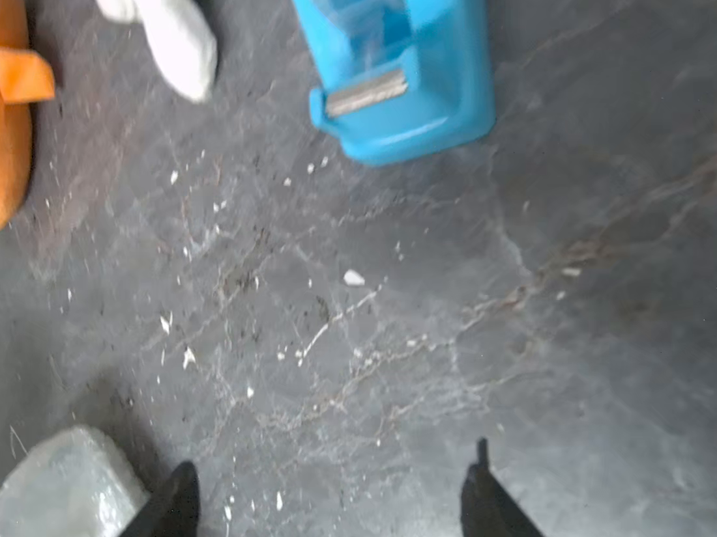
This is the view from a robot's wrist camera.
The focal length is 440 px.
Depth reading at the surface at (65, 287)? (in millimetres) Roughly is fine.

306 mm

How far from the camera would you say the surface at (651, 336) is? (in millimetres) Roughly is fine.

122 mm

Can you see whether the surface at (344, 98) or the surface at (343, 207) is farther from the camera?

the surface at (343, 207)

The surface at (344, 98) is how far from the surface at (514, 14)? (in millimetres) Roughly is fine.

61 mm

